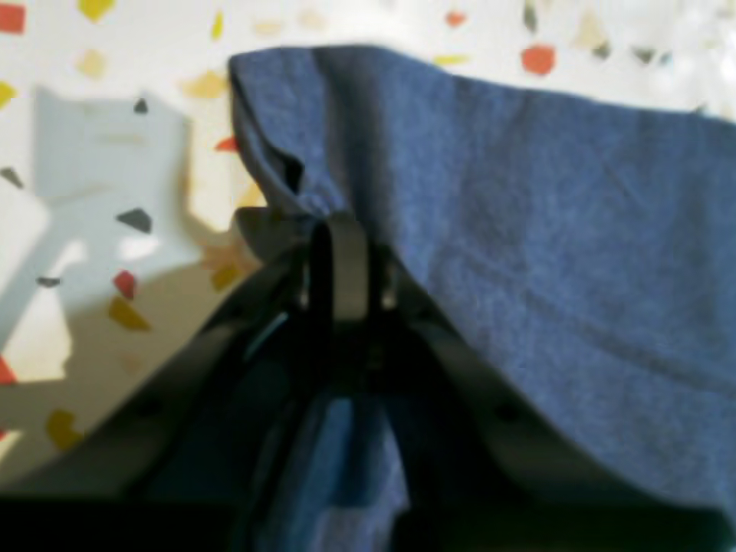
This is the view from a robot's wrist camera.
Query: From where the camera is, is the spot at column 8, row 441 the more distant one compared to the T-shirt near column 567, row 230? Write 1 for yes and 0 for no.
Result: 0
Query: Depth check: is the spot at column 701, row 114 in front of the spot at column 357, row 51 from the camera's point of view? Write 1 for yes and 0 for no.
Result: 0
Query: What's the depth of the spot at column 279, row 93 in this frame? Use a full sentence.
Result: The spot at column 279, row 93 appears at a camera distance of 141 mm.
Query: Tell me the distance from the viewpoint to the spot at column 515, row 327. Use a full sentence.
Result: The distance from the camera to the spot at column 515, row 327 comes out to 146 mm.
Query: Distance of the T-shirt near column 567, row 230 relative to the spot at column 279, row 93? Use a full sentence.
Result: Taking depth into account, the spot at column 279, row 93 and the T-shirt near column 567, row 230 are 113 mm apart.
